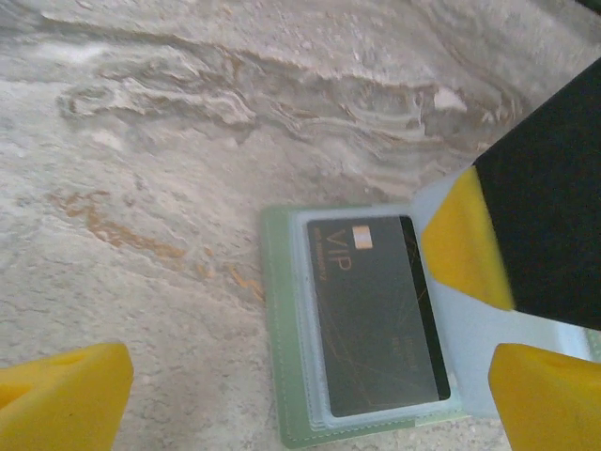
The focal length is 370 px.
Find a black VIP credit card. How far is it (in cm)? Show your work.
Location: (382, 356)
Edge pixels: (362, 218), (391, 408)
Span in pixels = sqrt((391 - 362)**2 + (408 - 218)**2) = 192 px
Actual span ~ 8.5 cm
Depth = focal length * actual span / span in pixels = 370 * 8.5 / 192 = 16.4 cm
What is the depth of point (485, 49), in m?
0.256
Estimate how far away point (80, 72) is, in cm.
20.5
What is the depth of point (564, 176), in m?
0.075
